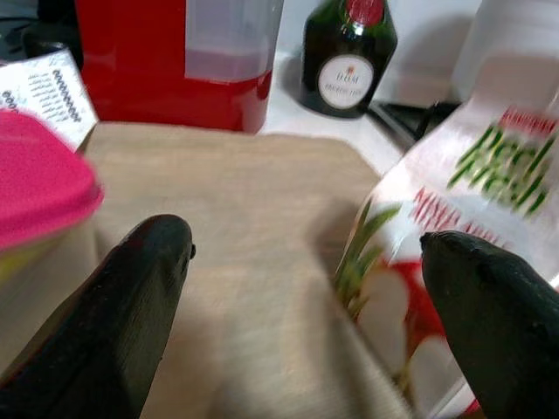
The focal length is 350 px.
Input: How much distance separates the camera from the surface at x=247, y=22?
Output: Around 9.8 inches.
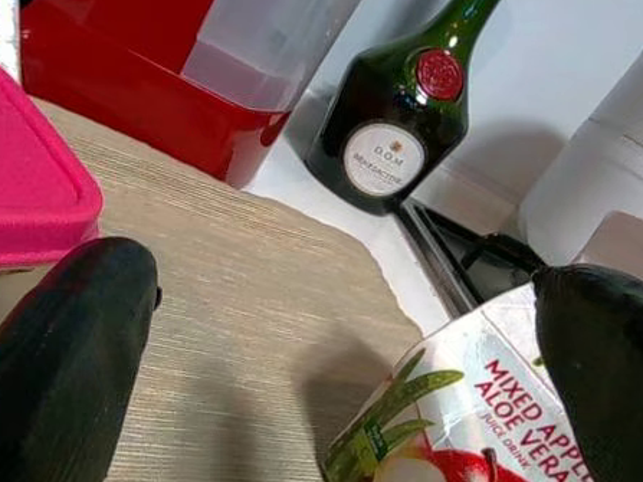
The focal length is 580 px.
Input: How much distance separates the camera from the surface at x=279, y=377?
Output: Around 8.2 inches.
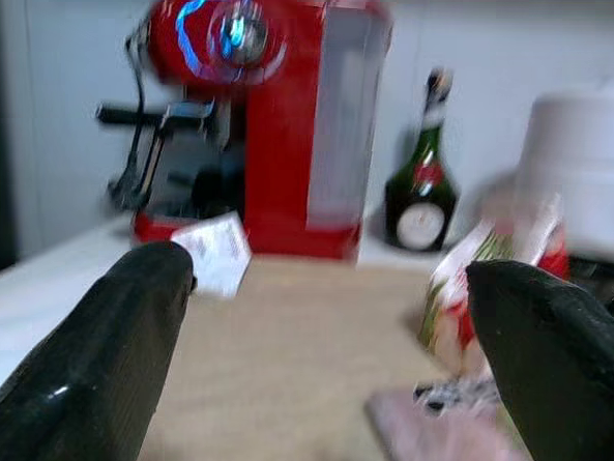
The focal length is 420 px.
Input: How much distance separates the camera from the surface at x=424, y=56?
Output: Around 24.6 inches.
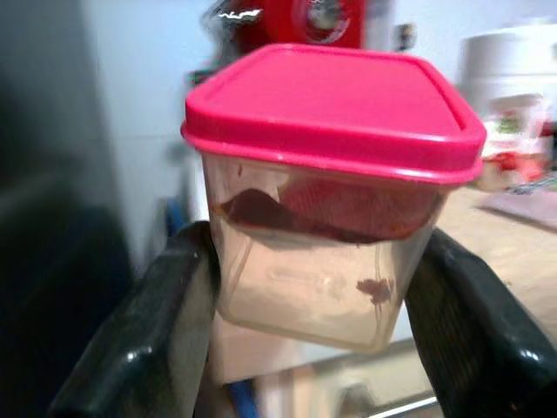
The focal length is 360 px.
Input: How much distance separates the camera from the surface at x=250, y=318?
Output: Around 4.4 inches.
